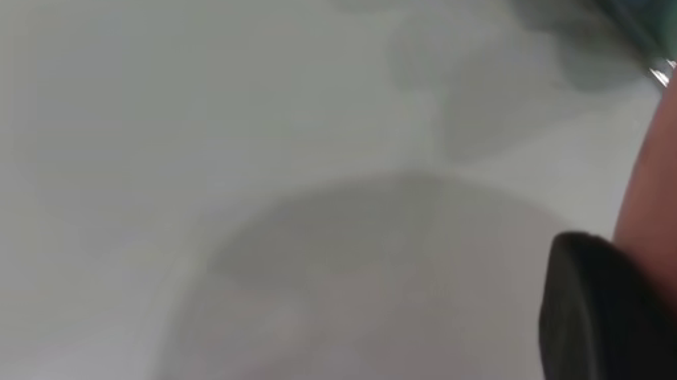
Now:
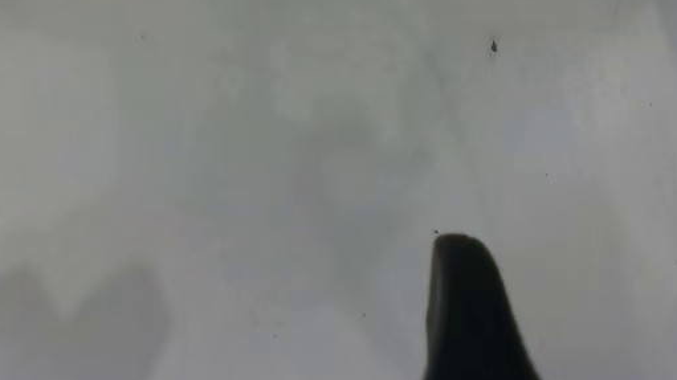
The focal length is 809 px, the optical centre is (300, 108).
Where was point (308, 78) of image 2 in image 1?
[412, 333]
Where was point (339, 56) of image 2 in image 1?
[442, 300]
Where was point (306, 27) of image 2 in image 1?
[400, 277]
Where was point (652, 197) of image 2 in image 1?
out of view
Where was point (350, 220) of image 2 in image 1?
out of view
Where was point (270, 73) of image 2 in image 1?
[370, 337]
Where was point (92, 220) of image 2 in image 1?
out of view
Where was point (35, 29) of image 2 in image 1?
[124, 351]
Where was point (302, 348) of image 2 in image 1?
out of view
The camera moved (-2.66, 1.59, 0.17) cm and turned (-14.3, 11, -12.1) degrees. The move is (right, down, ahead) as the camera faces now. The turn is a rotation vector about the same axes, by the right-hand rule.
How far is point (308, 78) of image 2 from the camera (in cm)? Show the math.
Match in image 1: (412, 333)
Lens distortion: small
Corrected for the turn = (412, 333) rotated by (14.3, -11, 12.1) degrees = (228, 127)
Parallax in x = 228 − 308 = -80 px
Pixels from centre = 228 − 300 = -72 px
Depth = (focal length × move right − pixels from centre × move ahead) ÷ parallax = (809 × (-2.66) − (-72) × 0.17) ÷ (-80) = (-2151.94 − (-12.24)) ÷ (-80) = -2139.7 ÷ (-80) = 26.7 cm
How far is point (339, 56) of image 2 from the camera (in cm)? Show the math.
Match in image 1: (442, 300)
Lens distortion: small
Corrected for the turn = (442, 300) rotated by (14.3, -11, 12.1) degrees = (263, 103)
Parallax in x = 263 − 339 = -76 px
Pixels from centre = 263 − 300 = -37 px
Depth = (focal length × move right − pixels from centre × move ahead) ÷ parallax = (809 × (-2.66) − (-37) × 0.17) ÷ (-76) = (-2151.94 − (-6.29)) ÷ (-76) = -2145.65 ÷ (-76) = 28.2 cm
